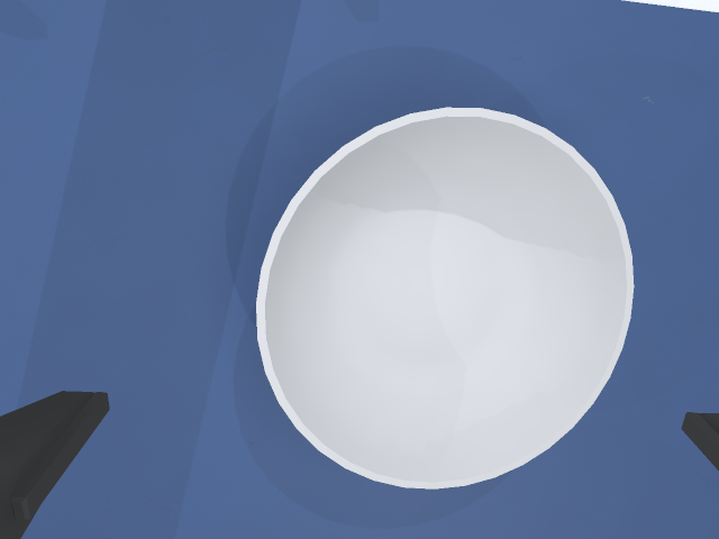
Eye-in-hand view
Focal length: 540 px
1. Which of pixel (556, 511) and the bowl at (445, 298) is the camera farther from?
pixel (556, 511)
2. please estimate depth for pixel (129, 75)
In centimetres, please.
19.8
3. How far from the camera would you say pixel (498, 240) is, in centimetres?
23.2
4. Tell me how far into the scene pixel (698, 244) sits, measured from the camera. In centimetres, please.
25.5
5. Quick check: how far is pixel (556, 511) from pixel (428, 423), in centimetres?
9.8
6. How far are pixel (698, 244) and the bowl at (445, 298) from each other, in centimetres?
12.7
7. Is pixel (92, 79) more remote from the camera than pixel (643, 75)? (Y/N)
N.
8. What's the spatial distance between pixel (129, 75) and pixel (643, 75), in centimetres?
21.0
